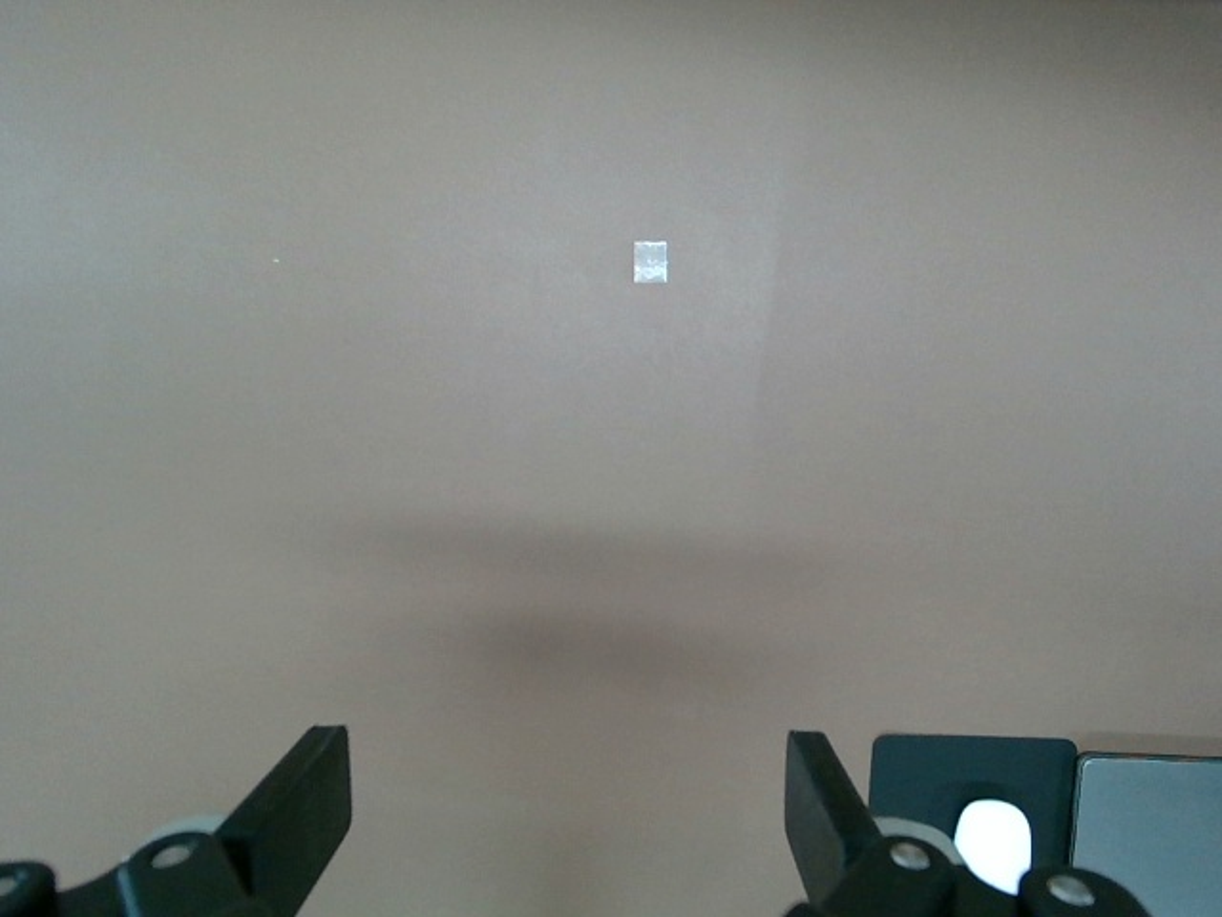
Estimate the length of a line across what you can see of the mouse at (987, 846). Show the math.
Physical size ≈ 5.7 cm
Endpoints: (955, 846), (1030, 846)
Apparent size = 1030 − 955 = 75 px
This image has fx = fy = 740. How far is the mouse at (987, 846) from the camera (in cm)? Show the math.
Distance from the camera = focal length × physical size ÷ apparent size = 740 × 5.7 ÷ 75 = 56.2 cm
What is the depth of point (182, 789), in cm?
60.2
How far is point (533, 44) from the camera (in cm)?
52.8
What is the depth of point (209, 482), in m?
0.572
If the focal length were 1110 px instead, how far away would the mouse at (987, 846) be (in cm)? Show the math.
Distance from the camera = focal length × physical size ÷ apparent size = 1110 × 5.7 ÷ 75 = 84.4 cm
